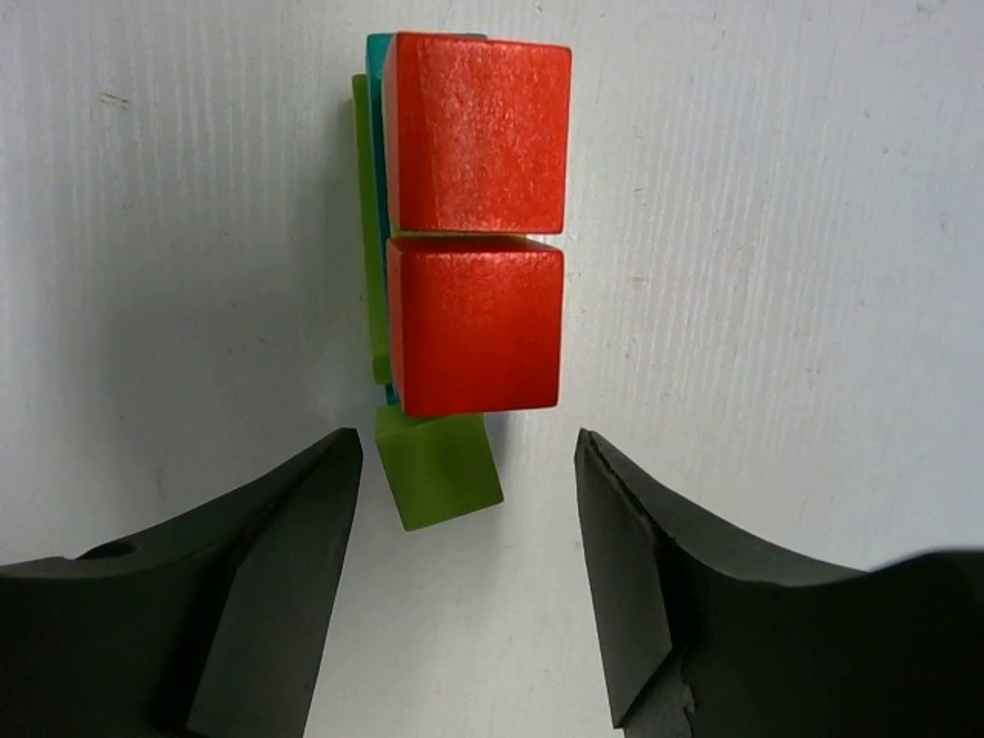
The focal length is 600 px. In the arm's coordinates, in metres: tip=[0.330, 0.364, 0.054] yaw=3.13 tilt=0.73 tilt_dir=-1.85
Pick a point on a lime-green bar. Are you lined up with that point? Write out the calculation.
Lime-green bar: at (377, 375)
Going straight down, the gripper lands at: (466, 445)
Gap right in the picture ≈ -0.021 m
Gap up in the picture ≈ 0.015 m
Picture right, in the arm's axes = (cos(yaw), sin(yaw)) = (cos(3.13), sin(3.13)) = (-1.000, 0.012)
Picture up, in the arm's axes = (-sin(yaw), cos(yaw)) = (-0.012, -1.000)
Move = gap right · picture right + gap up · picture up = -0.021 · (-1.000, 0.012) + 0.015 · (-0.012, -1.000) = (0.021, -0.015) m
Goal = tip + move = (0.330, 0.364) + (0.021, -0.015) = (0.351, 0.349) m
Length of the move = √(0.021² + (-0.015)²) = 0.026 m
Lined up (within 0.02 m)? 0.026 ≥ 0.02, so no
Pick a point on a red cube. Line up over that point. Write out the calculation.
Red cube: at (477, 108)
Going straight down, the gripper lands at: (466, 445)
Gap right in the picture ≈ -0.010 m
Gap up in the picture ≈ 0.064 m
Picture right, in the arm's axes = (cos(yaw), sin(yaw)) = (cos(3.13), sin(3.13)) = (-1.000, 0.012)
Picture up, in the arm's axes = (-sin(yaw), cos(yaw)) = (-0.012, -1.000)
Move = gap right · picture right + gap up · picture up = -0.010 · (-1.000, 0.012) + 0.064 · (-0.012, -1.000) = (0.009, -0.064) m
Goal = tip + move = (0.330, 0.364) + (0.009, -0.064) = (0.339, 0.300) m
Length of the move = √(0.009² + (-0.064)²) = 0.065 m
Lined up before the move (within 0.02 m)? 0.065 ≥ 0.02, so no
